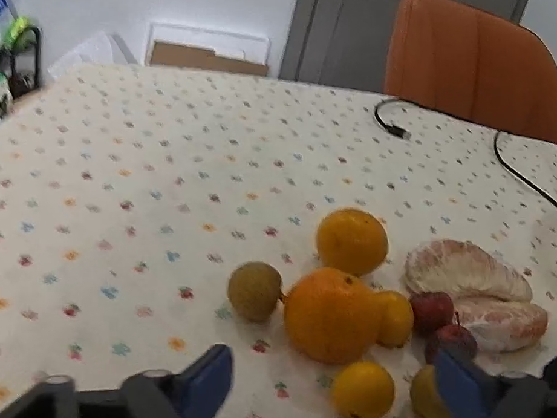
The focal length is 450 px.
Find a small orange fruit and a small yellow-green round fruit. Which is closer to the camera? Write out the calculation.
Small orange fruit: pixel (352, 239), depth ≈ 23.5 cm
Small yellow-green round fruit: pixel (251, 288), depth ≈ 19.7 cm
Compare the depths: 19.7 < 23.5
Closer: small yellow-green round fruit
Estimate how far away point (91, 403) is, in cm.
8.1
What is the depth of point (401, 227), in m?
0.31
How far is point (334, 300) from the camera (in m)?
0.19
